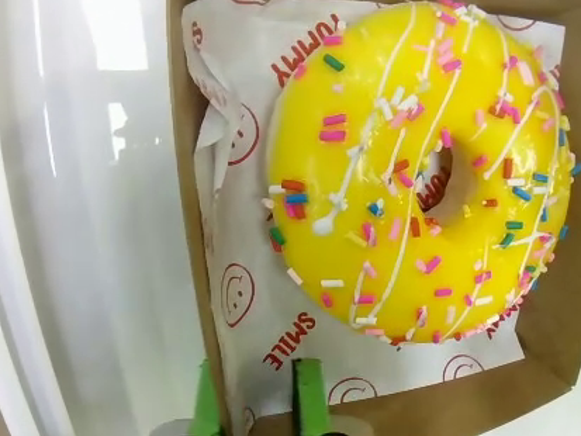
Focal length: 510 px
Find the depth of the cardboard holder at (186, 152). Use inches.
4.5 in

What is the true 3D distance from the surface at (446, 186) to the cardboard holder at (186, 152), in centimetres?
8.1 cm

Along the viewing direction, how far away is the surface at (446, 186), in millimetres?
151 mm

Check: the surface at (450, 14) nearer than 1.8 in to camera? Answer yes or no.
no

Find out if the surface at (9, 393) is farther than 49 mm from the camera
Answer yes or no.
yes

